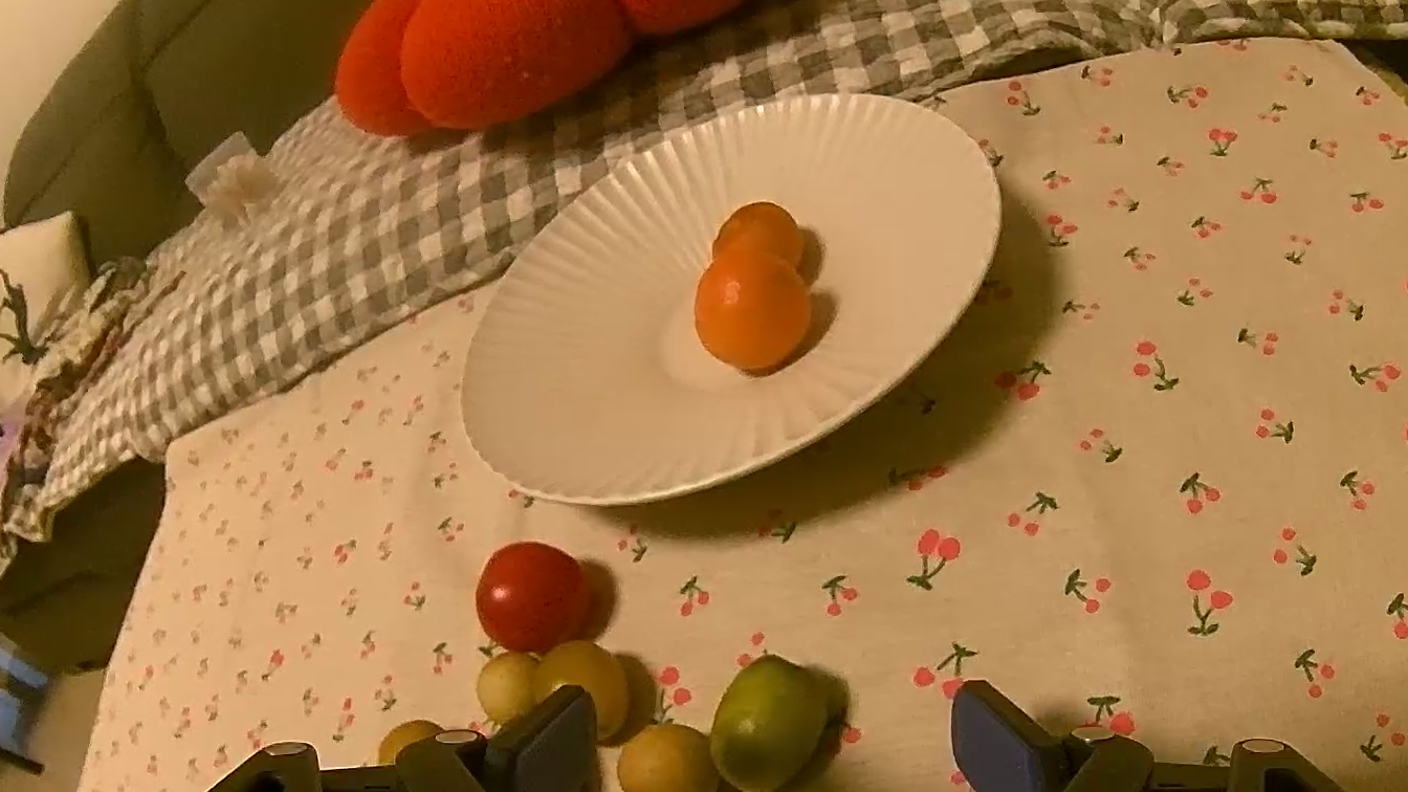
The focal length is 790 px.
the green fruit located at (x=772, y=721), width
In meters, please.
0.027 metres
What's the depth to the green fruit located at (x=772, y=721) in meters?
0.188 metres
